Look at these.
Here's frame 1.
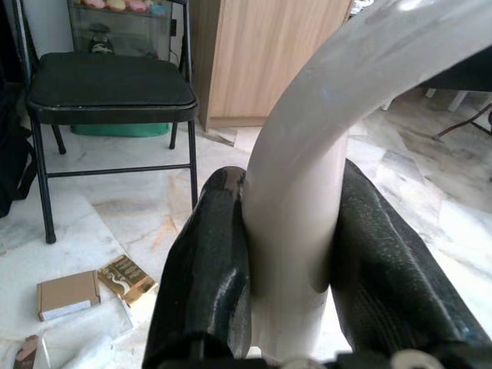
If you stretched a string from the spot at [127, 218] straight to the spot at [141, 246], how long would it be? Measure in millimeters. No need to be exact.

About 117 millimetres.

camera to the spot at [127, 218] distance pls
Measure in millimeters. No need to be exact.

About 938 millimetres.

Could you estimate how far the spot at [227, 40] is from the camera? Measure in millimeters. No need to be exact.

About 1165 millimetres.

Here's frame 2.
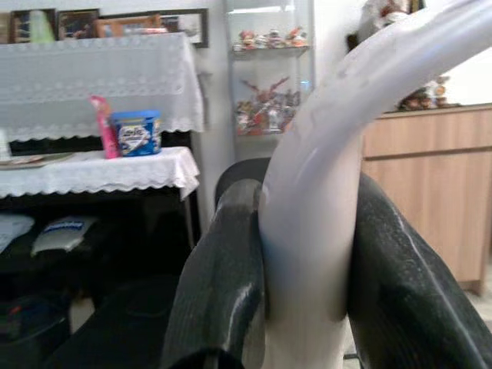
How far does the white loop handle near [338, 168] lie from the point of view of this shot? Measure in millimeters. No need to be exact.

About 59 millimetres.

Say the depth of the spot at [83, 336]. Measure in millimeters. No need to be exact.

About 928 millimetres.

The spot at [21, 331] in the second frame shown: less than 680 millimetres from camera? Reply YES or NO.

NO.

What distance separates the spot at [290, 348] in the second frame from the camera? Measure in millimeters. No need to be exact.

About 75 millimetres.

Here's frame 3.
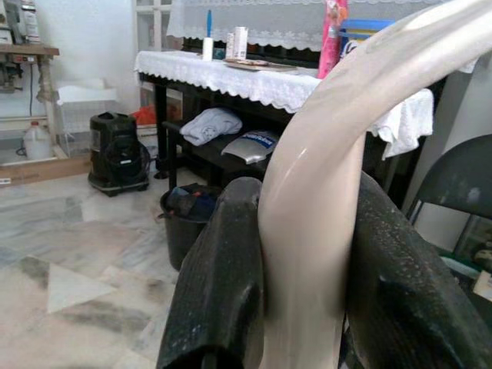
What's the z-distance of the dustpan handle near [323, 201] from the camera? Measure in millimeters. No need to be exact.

About 59 millimetres.

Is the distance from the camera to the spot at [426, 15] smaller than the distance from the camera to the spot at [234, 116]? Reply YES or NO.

YES.

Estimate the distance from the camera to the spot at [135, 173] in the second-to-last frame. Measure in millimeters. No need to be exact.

About 1109 millimetres.

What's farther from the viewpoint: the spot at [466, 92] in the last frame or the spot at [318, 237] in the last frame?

The spot at [466, 92] in the last frame.

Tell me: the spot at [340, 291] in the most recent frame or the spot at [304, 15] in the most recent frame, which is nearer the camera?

The spot at [340, 291] in the most recent frame.

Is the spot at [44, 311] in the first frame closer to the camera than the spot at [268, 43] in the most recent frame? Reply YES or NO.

YES.

